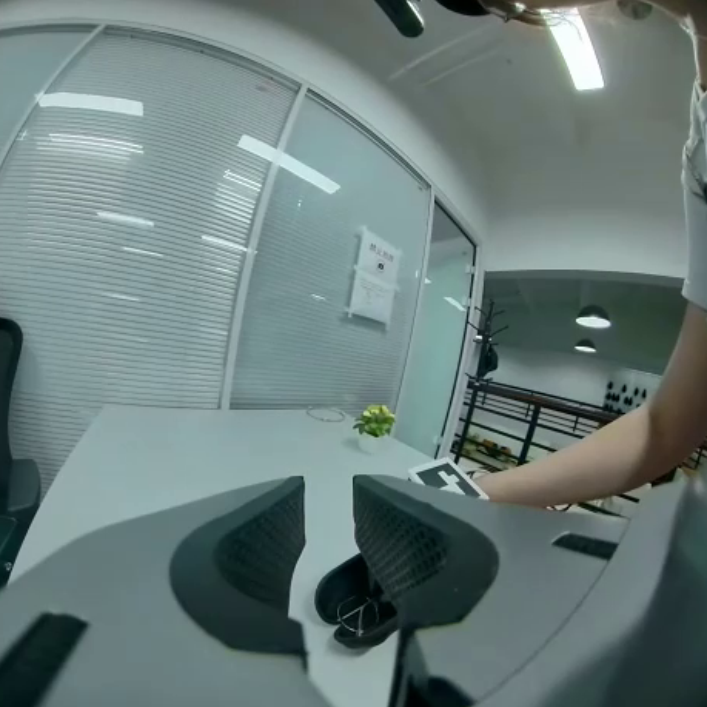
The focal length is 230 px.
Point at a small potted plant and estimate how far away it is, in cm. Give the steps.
Position in the image: (376, 422)
Endpoints: (359, 444), (387, 409)
Apparent size = sqrt((387 - 359)^2 + (444 - 409)^2) = 45 px
True size ≈ 13.8 cm
Distance from the camera = focal length * true size / apparent size = 230 * 13.8 / 45 = 70.5 cm
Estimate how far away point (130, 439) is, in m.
0.47
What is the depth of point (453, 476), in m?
0.22
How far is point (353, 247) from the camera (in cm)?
105.9
